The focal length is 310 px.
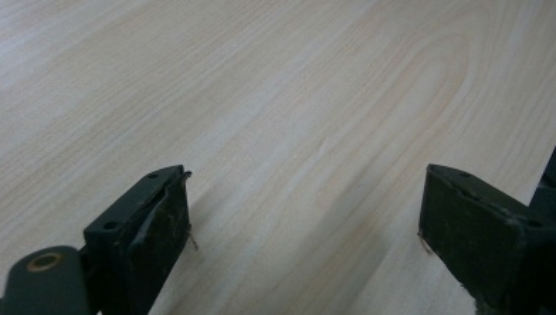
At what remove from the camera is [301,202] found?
4.65 inches

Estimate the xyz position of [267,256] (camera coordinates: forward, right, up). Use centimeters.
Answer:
(10.9, -0.4, -3.5)

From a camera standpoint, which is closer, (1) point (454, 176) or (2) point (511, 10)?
(1) point (454, 176)

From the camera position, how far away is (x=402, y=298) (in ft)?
0.35

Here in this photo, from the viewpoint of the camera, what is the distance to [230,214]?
4.46 inches

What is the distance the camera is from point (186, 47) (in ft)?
0.46

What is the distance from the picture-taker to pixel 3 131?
11.7cm

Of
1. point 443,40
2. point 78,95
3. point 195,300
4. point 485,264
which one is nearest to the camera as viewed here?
point 485,264

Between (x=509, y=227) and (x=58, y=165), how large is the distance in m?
0.14

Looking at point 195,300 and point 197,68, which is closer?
point 195,300

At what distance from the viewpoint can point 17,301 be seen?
0.162ft

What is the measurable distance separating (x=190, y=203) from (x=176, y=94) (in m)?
0.05

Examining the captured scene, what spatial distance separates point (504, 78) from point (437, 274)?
11.0cm

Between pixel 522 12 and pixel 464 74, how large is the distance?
7.0cm

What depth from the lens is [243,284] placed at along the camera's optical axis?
104 millimetres

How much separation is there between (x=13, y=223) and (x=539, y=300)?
150 mm

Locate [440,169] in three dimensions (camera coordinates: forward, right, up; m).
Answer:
(0.087, 0.047, -0.003)

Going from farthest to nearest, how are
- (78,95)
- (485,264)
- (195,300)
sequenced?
(78,95) > (195,300) > (485,264)

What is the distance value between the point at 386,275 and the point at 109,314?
88 mm

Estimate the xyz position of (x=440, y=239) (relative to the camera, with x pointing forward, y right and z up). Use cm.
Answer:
(8.5, 4.6, -2.3)

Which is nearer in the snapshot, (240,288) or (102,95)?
(240,288)

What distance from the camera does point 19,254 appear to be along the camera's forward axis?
10.1 centimetres

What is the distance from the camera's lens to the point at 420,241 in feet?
0.38
